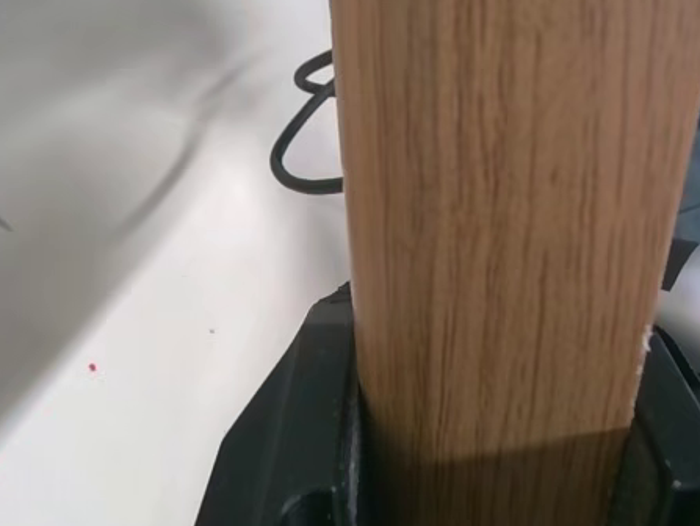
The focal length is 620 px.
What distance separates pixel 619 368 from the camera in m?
0.06

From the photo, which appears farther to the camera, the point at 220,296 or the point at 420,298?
the point at 220,296

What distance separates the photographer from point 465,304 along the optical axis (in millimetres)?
60

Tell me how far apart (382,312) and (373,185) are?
0.01m

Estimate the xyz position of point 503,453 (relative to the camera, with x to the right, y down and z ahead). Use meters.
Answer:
(0.016, 0.020, 0.066)

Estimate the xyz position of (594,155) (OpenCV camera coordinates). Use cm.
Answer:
(2.2, -1.0, 5.5)

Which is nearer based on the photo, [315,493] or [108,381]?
[315,493]

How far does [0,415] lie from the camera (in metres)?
0.19

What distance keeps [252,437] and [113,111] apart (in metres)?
0.24

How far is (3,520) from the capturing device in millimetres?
181

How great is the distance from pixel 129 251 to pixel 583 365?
0.22 m

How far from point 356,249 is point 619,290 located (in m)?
0.03

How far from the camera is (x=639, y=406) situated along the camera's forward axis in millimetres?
65

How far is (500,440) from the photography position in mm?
65

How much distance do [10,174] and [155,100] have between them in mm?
94

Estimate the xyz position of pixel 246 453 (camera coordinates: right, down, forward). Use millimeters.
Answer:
(-10, 19, 63)

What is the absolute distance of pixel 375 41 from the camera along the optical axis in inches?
2.15

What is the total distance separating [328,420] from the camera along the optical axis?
0.07 meters

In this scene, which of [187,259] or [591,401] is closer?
[591,401]

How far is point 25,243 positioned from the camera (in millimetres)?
213
